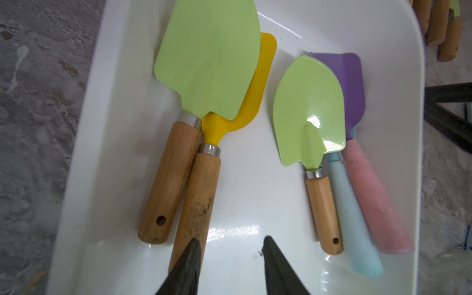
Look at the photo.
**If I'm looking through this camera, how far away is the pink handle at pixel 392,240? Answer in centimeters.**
14.0 cm

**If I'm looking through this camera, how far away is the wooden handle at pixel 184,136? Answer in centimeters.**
11.8 cm

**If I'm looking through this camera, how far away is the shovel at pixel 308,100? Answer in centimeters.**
16.0 cm

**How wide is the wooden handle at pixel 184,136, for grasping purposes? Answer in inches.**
0.8 in

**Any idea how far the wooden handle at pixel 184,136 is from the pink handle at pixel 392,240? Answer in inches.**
7.5 in

